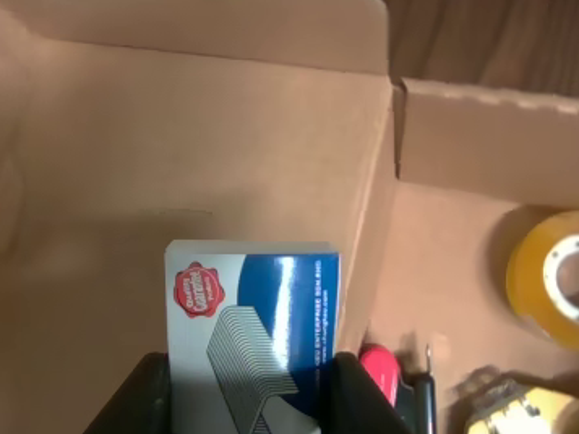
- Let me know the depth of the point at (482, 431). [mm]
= 207
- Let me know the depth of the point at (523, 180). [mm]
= 208
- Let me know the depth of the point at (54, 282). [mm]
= 167
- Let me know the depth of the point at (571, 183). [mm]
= 200
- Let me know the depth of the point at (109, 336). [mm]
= 160
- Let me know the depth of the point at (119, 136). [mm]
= 174
